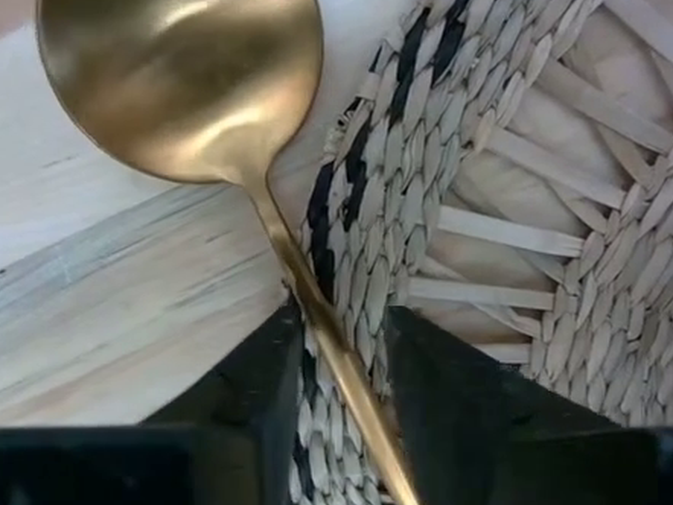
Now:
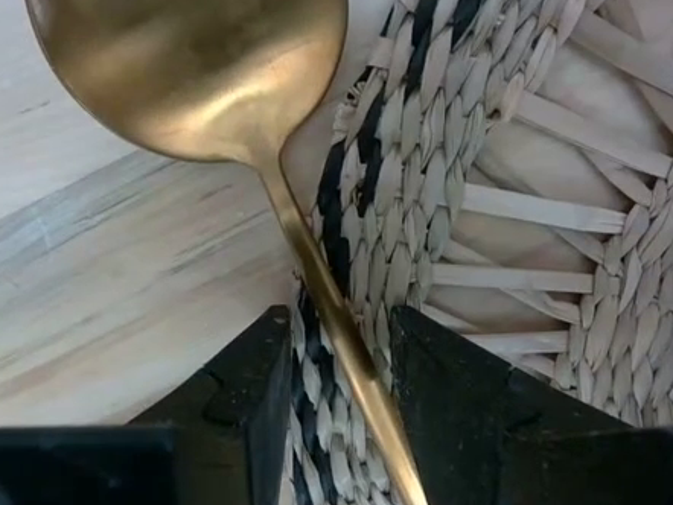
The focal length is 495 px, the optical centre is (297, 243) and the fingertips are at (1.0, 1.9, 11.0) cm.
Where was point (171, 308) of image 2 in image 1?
[177, 336]
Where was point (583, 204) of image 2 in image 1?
[546, 229]
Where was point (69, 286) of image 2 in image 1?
[85, 317]
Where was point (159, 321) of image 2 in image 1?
[166, 348]
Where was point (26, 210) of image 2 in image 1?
[49, 249]
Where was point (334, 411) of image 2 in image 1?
[314, 409]
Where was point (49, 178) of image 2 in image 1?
[70, 222]
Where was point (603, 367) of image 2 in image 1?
[561, 378]
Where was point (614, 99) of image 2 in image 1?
[575, 137]
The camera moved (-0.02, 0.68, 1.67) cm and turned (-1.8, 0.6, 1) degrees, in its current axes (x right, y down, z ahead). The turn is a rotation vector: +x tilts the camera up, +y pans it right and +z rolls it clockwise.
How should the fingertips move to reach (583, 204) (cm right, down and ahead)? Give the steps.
Same point in image 1: (546, 229)
Lens distortion: small
Corrected for the turn = (546, 229) rotated by (1.8, -0.6, -1) degrees = (539, 209)
Disparity in x = 539 - 583 = -44 px
Pixels from centre = 539 - 297 = 242 px
Depth = (focal length * move right - pixels from centre * move ahead) / disparity = (495 * (-0.02) - 242 * 1.67) / (-44) = (-9.9 - 404.14) / (-44) = -414.04 / (-44) = 9.4 cm
Right of the camera = (x - centre x) * depth / focal length = (583 - 297) * 9.4 / 495 = 5.4 cm
Down from the camera = (y - centre y) * depth / focal length = (204 - 243) * 9.4 / 495 = -0.7 cm
From the fingertips = (right, down, depth) - fingertips = (5.4, -0.7, 9.4) - (1.0, 1.9, 11.0) = (4.4, -2.6, -1.6) cm
Between the fingers? no
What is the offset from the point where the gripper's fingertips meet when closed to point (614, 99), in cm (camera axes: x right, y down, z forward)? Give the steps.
Same point in image 1: (575, 137)
Lens distortion: small
Corrected for the turn = (575, 137) rotated by (1.8, -0.6, -1) degrees = (568, 116)
Disparity in x = 568 - 614 = -46 px
Pixels from centre = 568 - 297 = 271 px
Depth = (focal length * move right - pixels from centre * move ahead) / disparity = (495 * (-0.02) - 271 * 1.67) / (-46) = (-9.9 - 452.57) / (-46) = -462.47 / (-46) = 10.1 cm
Right of the camera = (x - centre x) * depth / focal length = (614 - 297) * 10.1 / 495 = 6.5 cm
Down from the camera = (y - centre y) * depth / focal length = (99 - 243) * 10.1 / 495 = -2.9 cm
From the fingertips = (right, down, depth) - fingertips = (6.5, -2.9, 10.1) - (1.0, 1.9, 11.0) = (5.5, -4.8, -0.9) cm
Between the fingers? no
